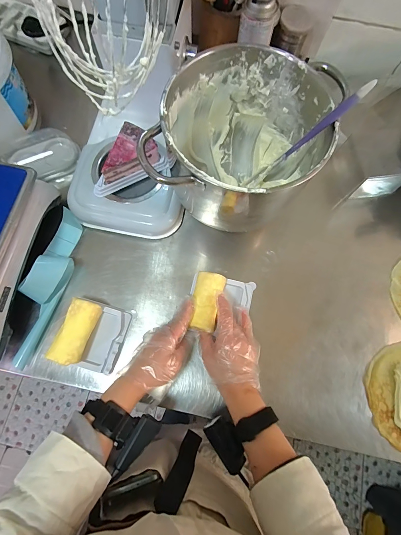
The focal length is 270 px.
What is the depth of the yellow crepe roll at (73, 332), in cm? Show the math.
Endpoints: (90, 301), (59, 364)
Physical size ≈ 12.1 cm
Apparent size = √((90 - 59)² + (364 - 301)²) = 70 px
Depth = focal length × physical size / apparent size = 270 × 12.1 / 70 = 46.7 cm
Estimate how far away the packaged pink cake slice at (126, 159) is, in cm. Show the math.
Endpoints: (134, 124), (97, 197)
Physical size ≈ 14.8 cm
Apparent size = √((134 - 97)² + (197 - 124)²) = 82 px
Depth = focal length × physical size / apparent size = 270 × 14.8 / 82 = 48.7 cm
